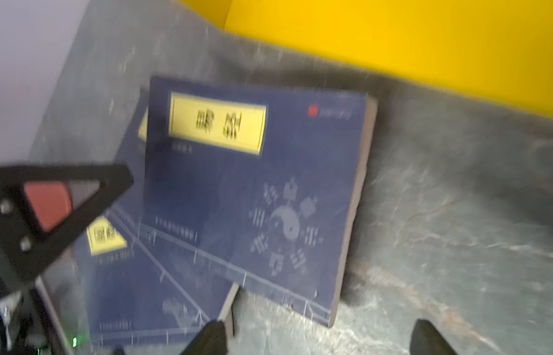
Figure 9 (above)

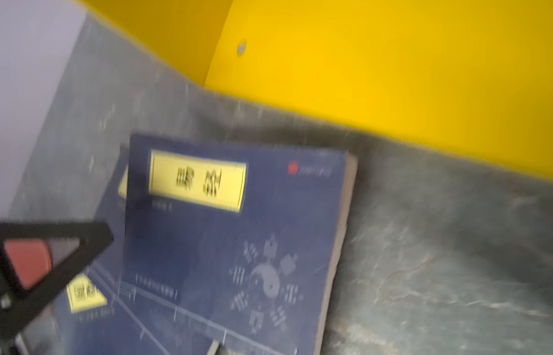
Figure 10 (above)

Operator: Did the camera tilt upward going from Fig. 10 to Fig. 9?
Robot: No
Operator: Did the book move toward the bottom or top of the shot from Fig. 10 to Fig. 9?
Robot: Top
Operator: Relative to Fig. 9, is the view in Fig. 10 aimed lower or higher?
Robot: Higher
